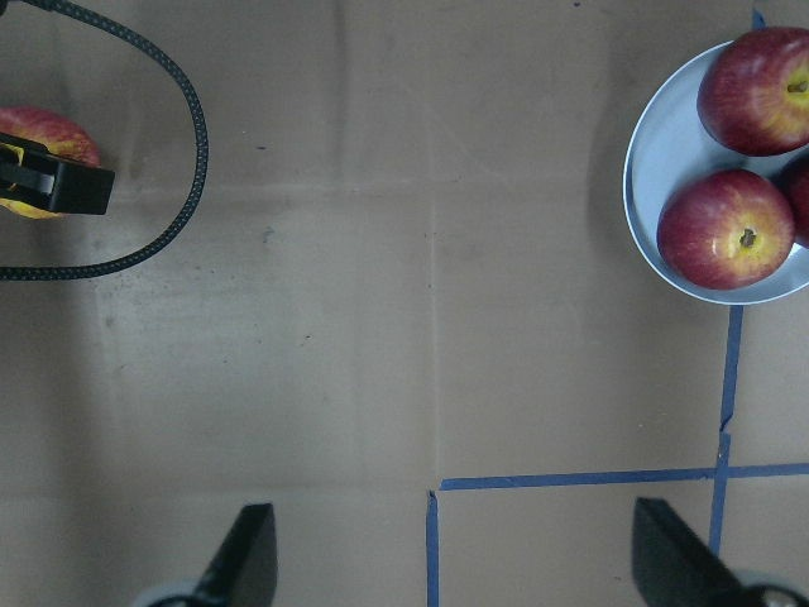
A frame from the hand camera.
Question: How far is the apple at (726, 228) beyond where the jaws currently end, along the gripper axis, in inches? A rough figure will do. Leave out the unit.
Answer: 9

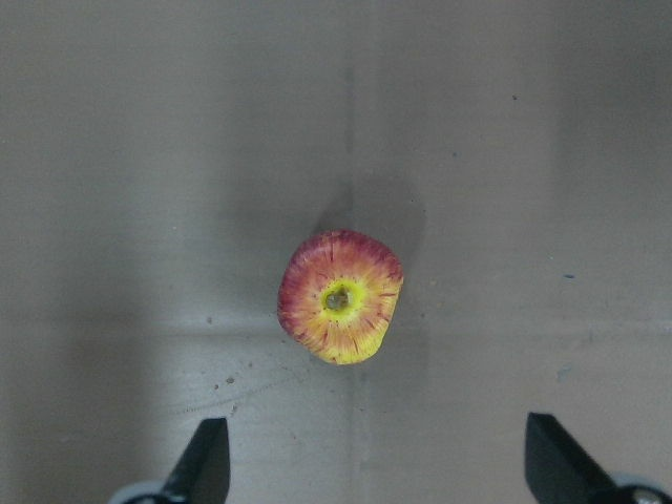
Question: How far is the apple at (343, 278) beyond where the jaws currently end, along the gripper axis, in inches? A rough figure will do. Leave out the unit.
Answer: 3

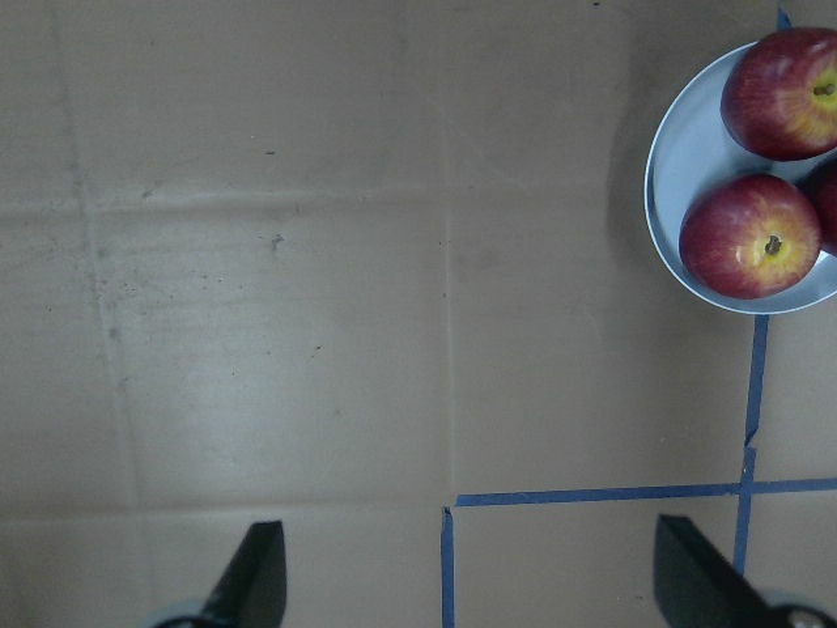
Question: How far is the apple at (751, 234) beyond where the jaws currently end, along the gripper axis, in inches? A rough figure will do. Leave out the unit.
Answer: 9

